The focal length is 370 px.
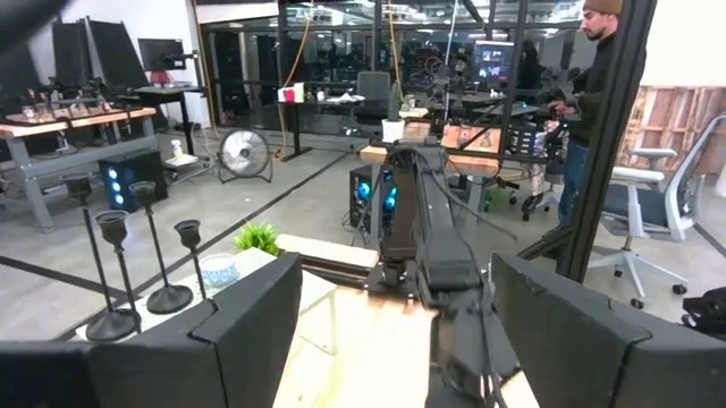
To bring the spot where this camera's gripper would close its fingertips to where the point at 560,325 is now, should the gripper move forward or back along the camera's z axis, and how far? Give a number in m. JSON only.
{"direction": "back", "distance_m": 0.035}

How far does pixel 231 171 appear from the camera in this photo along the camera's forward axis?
3.578m

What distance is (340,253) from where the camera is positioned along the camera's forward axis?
1.082m

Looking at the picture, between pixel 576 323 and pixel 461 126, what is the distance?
2.348 metres

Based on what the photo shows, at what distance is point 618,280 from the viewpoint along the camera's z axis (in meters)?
2.154

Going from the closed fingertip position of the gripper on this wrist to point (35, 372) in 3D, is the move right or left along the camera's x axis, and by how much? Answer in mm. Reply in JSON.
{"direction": "left", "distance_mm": 42}

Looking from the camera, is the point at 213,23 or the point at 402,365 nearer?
the point at 402,365

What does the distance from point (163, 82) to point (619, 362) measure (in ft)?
12.976

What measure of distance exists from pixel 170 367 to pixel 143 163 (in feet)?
11.130

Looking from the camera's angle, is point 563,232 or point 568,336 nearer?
point 568,336

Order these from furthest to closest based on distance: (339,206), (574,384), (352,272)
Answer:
(339,206) → (352,272) → (574,384)

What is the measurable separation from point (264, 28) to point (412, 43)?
1504 mm

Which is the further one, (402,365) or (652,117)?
(652,117)

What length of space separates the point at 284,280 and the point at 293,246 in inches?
41.15

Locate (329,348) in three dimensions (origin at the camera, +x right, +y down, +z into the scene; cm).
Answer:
(-7.3, 28.5, 74.7)

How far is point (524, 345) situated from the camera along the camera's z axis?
8.8 cm

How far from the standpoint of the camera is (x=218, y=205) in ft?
9.658

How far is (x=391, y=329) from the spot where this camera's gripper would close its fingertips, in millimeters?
754

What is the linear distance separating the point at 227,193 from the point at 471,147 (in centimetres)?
214.1

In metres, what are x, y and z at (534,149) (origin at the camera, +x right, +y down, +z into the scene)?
(0.960, -0.337, 2.079)

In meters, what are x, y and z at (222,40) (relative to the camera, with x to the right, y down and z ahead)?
(-1.471, -1.734, 3.763)

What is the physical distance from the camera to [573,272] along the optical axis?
0.697m

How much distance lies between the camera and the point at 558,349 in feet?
0.249

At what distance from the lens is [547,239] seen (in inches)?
27.95

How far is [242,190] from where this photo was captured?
10.782 feet

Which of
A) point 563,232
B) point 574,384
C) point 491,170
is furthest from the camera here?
point 491,170

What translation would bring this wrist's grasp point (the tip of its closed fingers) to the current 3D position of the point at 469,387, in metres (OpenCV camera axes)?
(0.094, 0.161, 0.259)
